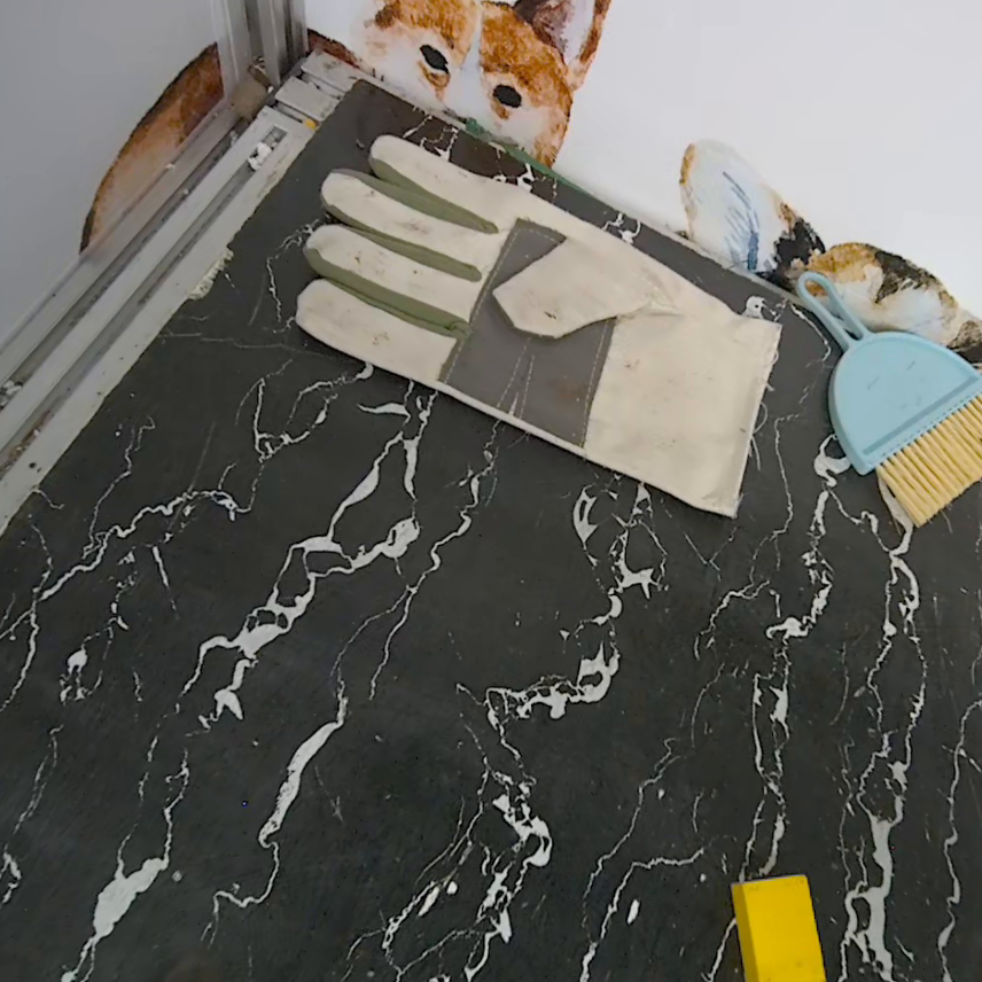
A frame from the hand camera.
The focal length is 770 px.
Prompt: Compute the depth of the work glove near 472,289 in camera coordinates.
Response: ~0.406 metres

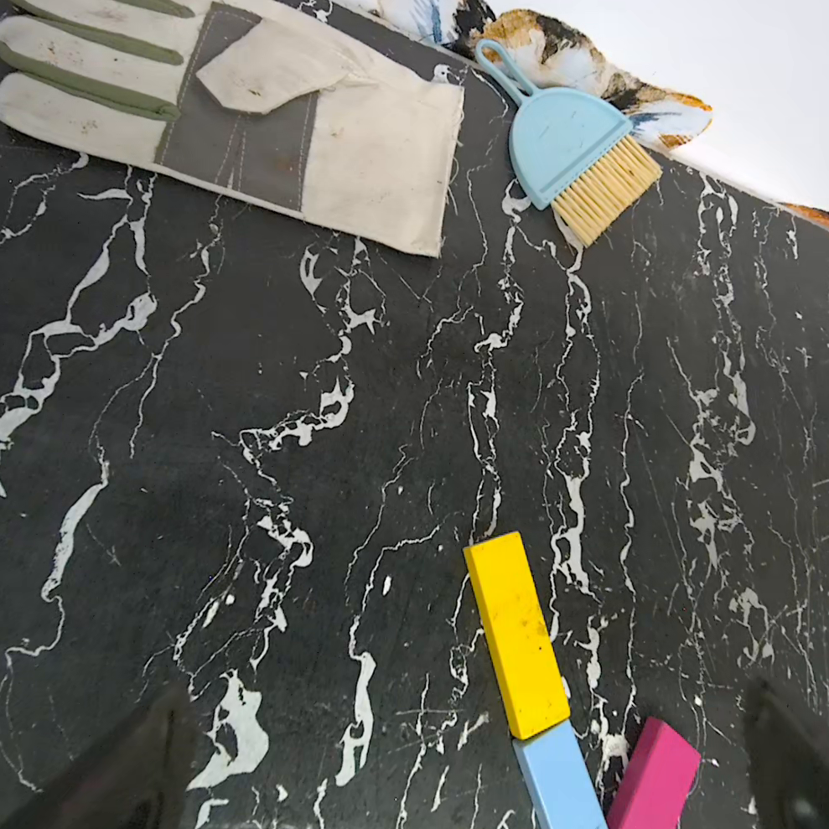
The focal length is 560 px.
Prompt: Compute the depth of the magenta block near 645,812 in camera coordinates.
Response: ~0.285 metres

